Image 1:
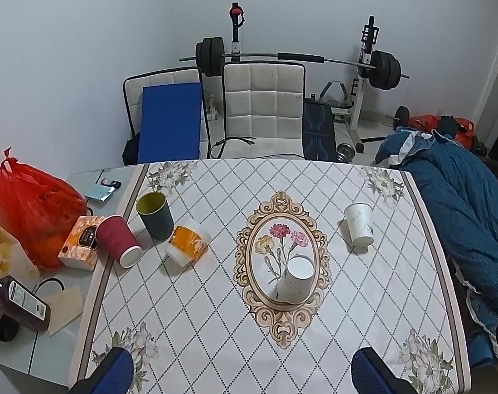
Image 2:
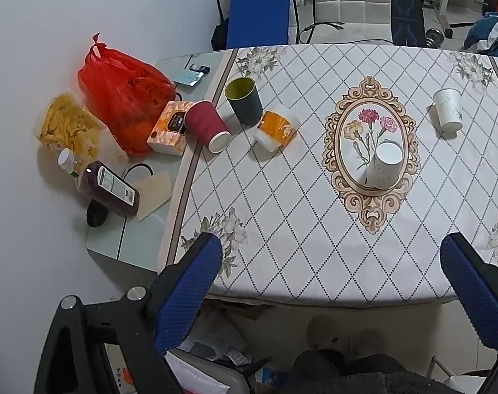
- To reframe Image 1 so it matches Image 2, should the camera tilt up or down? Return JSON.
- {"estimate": "down"}
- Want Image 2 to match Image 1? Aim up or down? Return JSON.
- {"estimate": "up"}
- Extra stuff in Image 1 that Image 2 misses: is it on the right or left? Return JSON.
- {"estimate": "right"}
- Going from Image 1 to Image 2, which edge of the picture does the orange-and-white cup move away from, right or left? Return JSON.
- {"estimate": "left"}
